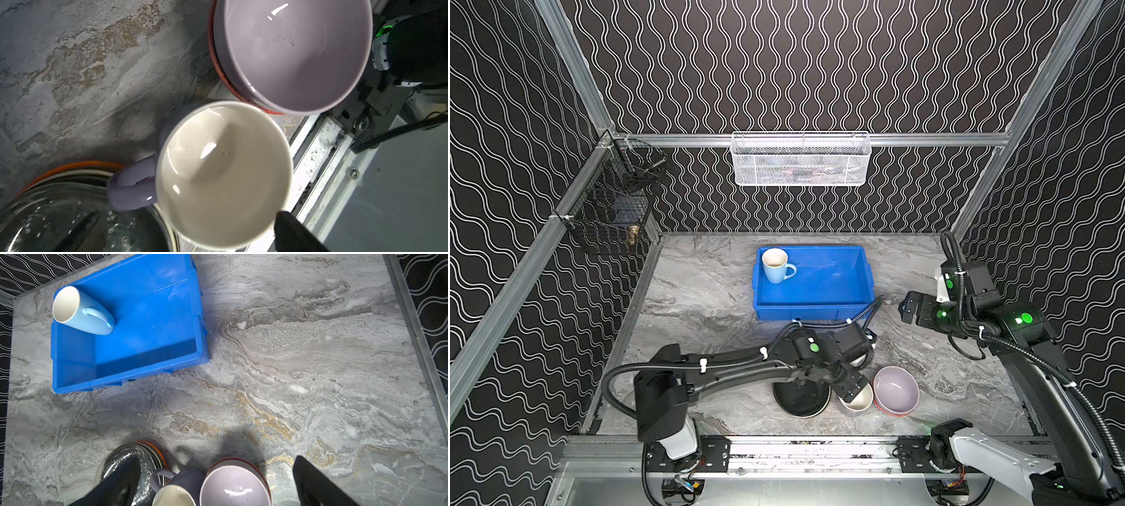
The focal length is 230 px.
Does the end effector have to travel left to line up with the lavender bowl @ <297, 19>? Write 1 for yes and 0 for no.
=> 0
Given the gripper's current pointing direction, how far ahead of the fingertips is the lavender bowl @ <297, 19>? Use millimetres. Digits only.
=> 142
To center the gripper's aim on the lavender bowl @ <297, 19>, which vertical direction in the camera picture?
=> up
